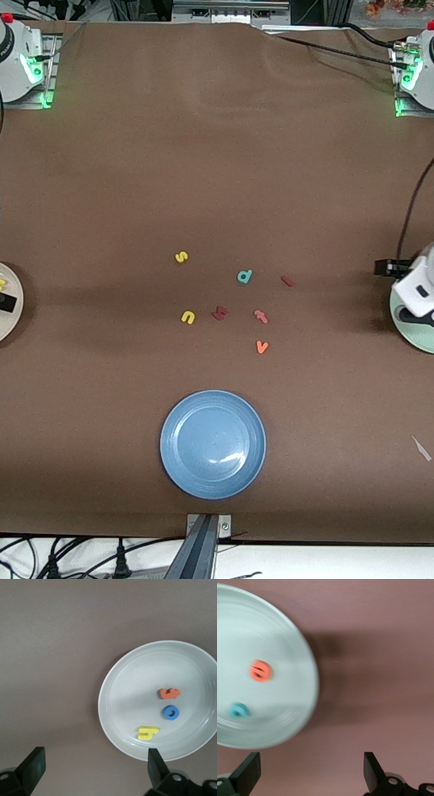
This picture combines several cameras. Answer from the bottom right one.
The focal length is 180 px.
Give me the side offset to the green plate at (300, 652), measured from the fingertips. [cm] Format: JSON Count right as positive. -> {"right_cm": -1.6}
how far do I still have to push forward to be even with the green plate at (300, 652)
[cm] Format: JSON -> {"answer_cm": 4.0}
